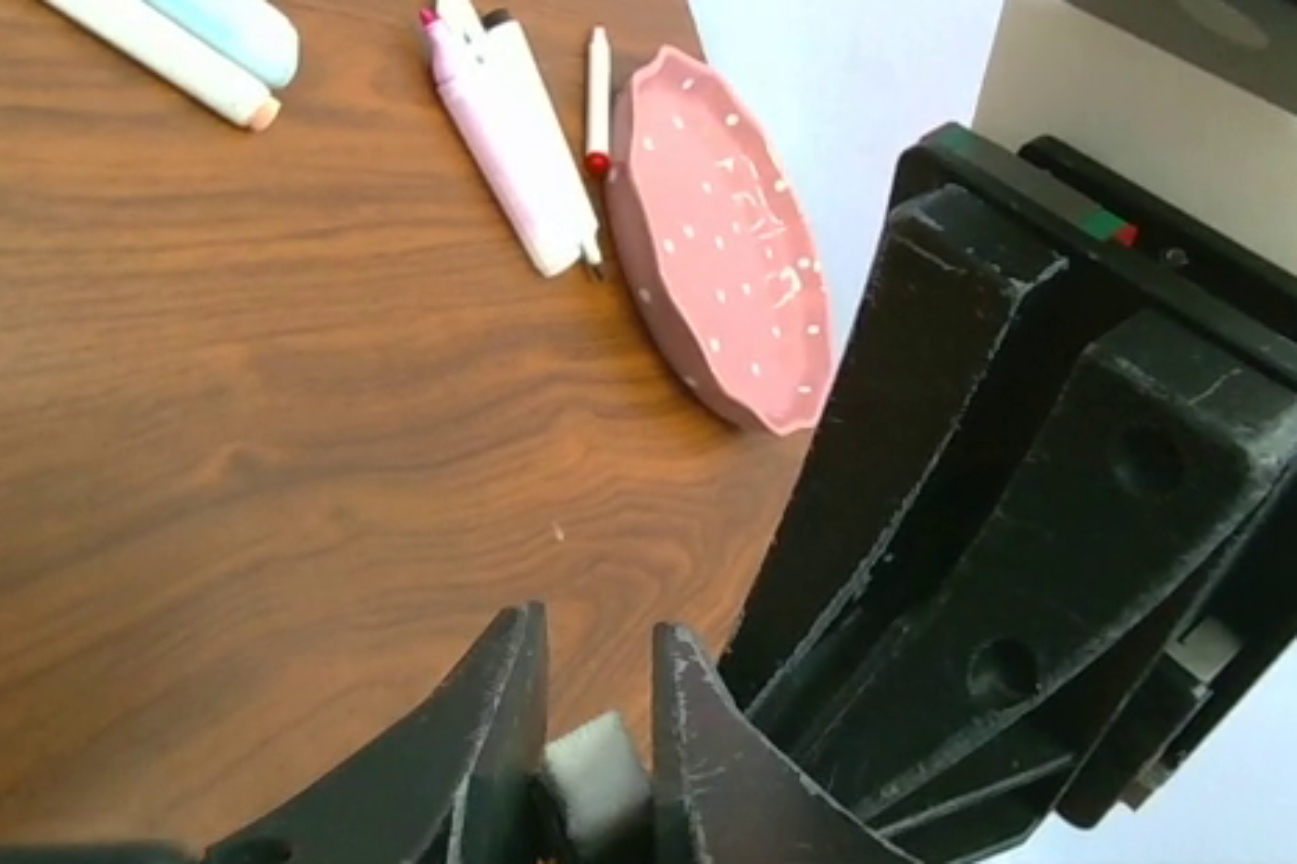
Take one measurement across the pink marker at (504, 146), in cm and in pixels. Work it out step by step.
Real span ~ 10.1 cm
Edge pixels: (438, 14), (566, 270)
Apparent span = sqrt((566 - 438)**2 + (270 - 14)**2) = 286 px
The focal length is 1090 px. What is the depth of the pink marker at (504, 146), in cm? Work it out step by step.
Depth = focal length * real span / apparent span = 1090 * 10.1 / 286 = 38.5 cm
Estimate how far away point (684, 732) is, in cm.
10.1
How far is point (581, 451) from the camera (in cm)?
41.1
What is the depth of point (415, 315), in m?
0.350
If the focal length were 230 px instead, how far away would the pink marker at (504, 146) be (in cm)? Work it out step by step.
Depth = focal length * real span / apparent span = 230 * 10.1 / 286 = 8.1 cm
